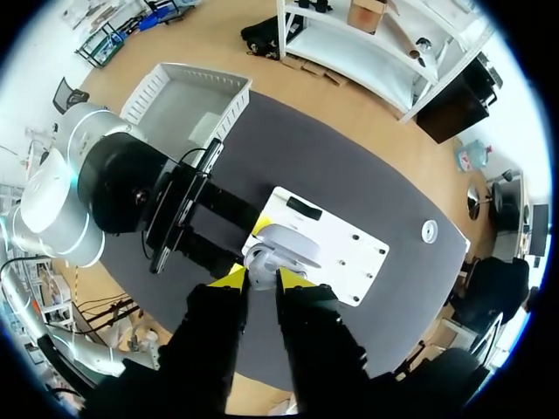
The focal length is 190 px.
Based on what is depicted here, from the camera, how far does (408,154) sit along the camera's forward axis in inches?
43.20

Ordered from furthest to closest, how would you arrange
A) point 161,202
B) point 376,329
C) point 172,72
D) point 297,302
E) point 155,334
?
1. point 155,334
2. point 172,72
3. point 376,329
4. point 161,202
5. point 297,302

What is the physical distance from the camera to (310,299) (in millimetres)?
76

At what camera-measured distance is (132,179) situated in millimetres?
94

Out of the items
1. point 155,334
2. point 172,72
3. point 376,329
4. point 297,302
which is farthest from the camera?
point 155,334

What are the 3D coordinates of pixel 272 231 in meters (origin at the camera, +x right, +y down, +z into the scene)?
(0.003, 0.018, 0.114)

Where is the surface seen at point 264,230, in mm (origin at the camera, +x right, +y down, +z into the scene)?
(-3, 17, 118)

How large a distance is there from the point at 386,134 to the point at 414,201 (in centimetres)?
105.7

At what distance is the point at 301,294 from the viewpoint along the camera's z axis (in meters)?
0.080

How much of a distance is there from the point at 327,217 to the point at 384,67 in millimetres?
1607

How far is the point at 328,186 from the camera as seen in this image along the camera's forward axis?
0.374 metres

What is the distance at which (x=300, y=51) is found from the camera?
1.063 metres

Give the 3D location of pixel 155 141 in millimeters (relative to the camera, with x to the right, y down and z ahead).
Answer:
(-306, -167, 411)

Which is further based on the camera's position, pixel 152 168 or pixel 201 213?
pixel 201 213

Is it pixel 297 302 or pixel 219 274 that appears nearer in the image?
pixel 297 302

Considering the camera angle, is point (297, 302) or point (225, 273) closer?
point (297, 302)

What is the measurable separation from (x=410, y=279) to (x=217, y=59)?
1.954 m

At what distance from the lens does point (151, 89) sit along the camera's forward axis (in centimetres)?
39.1

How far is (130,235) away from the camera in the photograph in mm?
385

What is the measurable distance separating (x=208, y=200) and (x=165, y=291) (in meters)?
0.378

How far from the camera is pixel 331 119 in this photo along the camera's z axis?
1151 millimetres

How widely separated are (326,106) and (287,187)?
1096mm

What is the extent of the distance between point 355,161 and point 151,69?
86.65 inches
